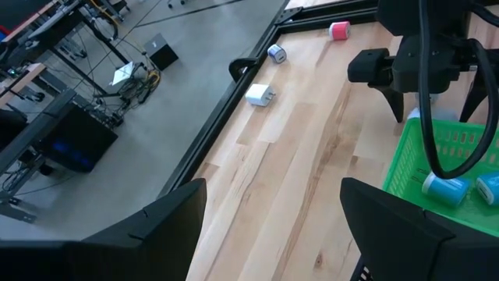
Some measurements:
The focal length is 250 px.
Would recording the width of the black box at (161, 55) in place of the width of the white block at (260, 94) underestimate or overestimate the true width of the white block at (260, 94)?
overestimate
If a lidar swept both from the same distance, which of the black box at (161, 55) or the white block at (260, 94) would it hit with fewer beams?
the white block
